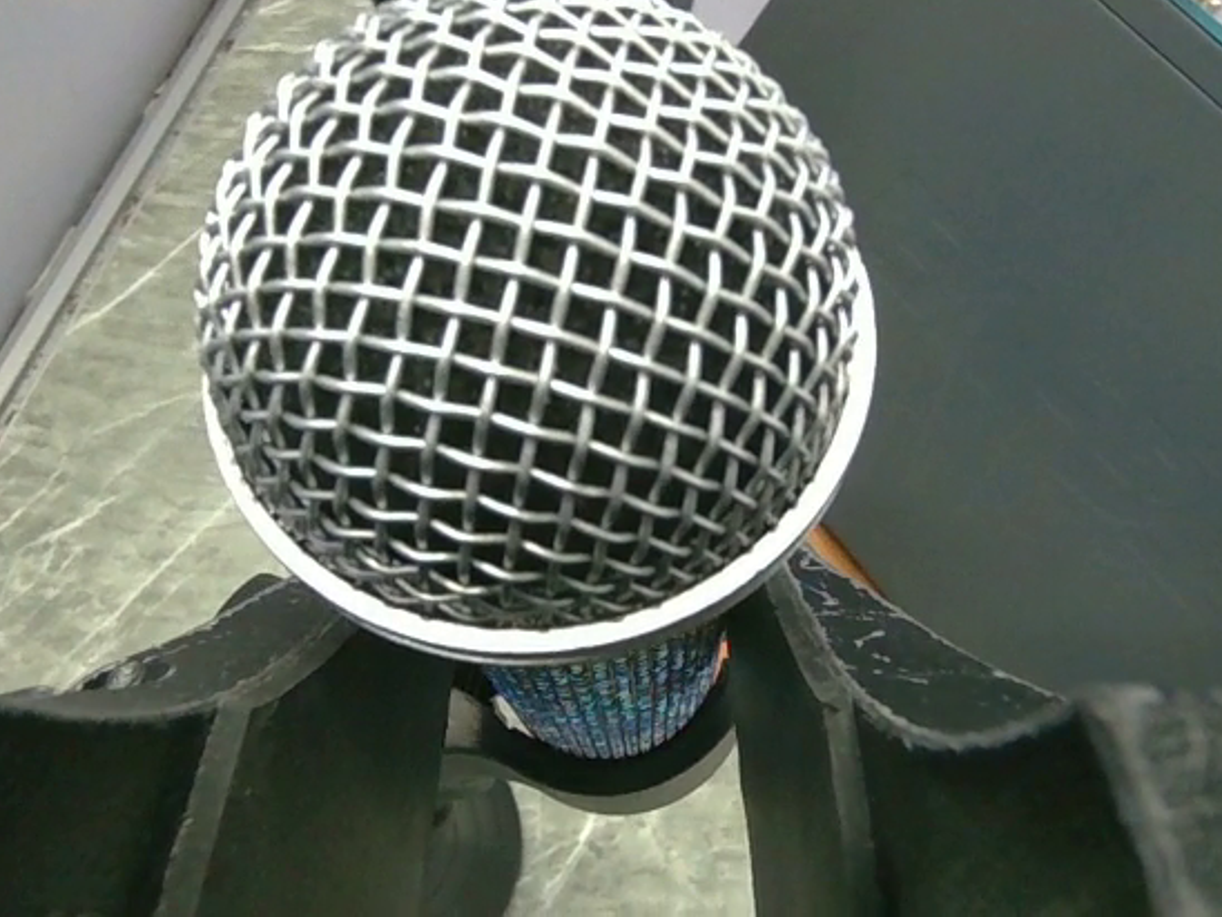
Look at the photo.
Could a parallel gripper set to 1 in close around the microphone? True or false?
False
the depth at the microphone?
About 2.9 in
